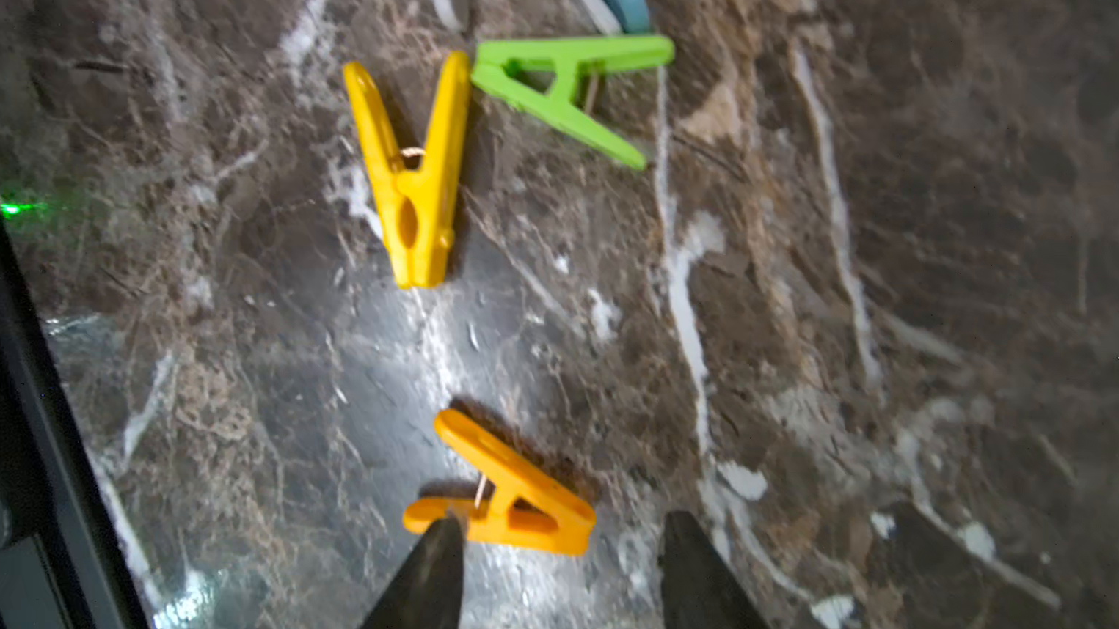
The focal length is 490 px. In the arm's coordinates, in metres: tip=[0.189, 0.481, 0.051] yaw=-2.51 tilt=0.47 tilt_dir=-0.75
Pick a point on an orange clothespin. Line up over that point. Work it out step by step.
Orange clothespin: pixel (505, 503)
Spot straight below the gripper: (574, 461)
Error right in the image ≈ -0.017 m
Error up in the image ≈ -0.008 m
Image right, in the arm's axes = (cos(yaw), sin(yaw)) = (cos(-2.51), sin(-2.51)) = (-0.807, -0.590)
Image up, in the arm's axes = (-sin(yaw), cos(yaw)) = (0.590, -0.807)
Move = error right * image right + error up * image up = -0.017 * (-0.807, -0.590) + (-0.008) * (0.590, -0.807) = (0.009, 0.016) m
Target = tip + move = (0.189, 0.481) + (0.009, 0.016) = (0.198, 0.497) m
Distance to move = sqrt(0.009^2 + 0.016^2) = 0.018 m
Lined up before moving (within 0.02 m)? 0.018 < 0.02, so yes
